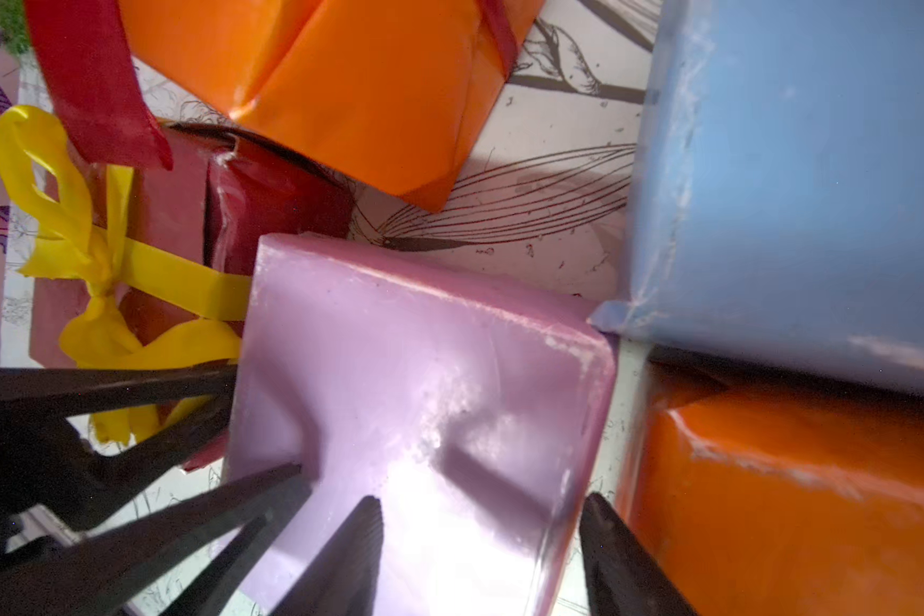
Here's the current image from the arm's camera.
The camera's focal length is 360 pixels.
Prompt: Swinging the camera to the left, is the plain orange box near (807, 497) lost from view later or earlier than the middle of the current shot?
(A) earlier
(B) later
Response: A

Prompt: Which border of the image, right or left, is farther from the plain orange box near (807, 497)?
(A) left
(B) right
Response: A

Prompt: If you push the tied yellow bow near (96, 298) toward the centre of the photo, on which side of it are you, left or right?
(A) left
(B) right
Response: A

Prompt: If the gripper swept sideways toward the tied yellow bow near (96, 298), which of its sides, left or right, would the gripper reach first, as seen from the camera?
(A) left
(B) right
Response: B

